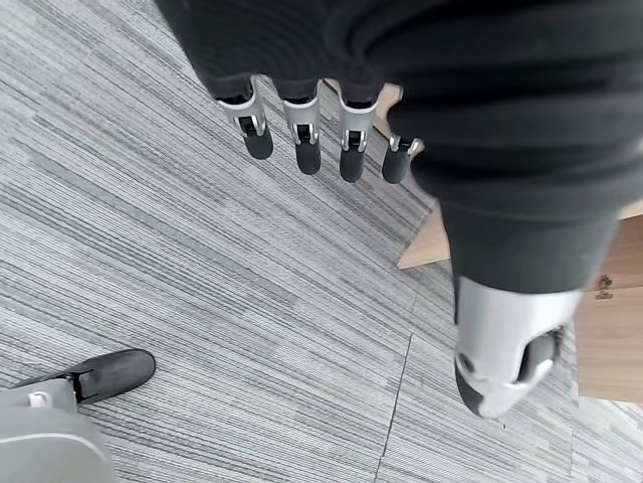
Check if the point at (135, 64) is closer to camera than the point at (447, 344). -> yep
I'm checking: the point at (139, 321) further than 10 inches from the camera? -> yep
distance from camera to the point at (216, 190)? (in inches) Leave out the unit. -> 25.1
